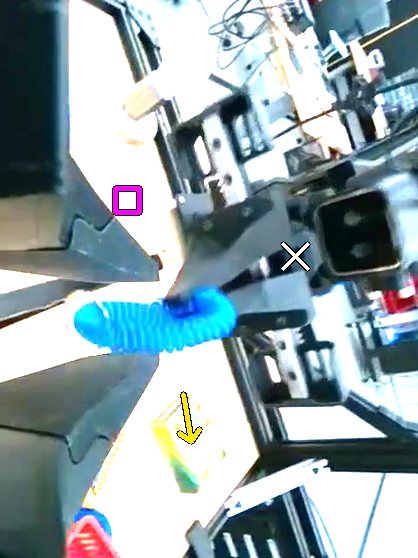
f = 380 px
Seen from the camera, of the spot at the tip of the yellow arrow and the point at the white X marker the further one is the spot at the tip of the yellow arrow.
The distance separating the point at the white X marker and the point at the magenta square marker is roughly 13 inches.
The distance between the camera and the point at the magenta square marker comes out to 20 inches.
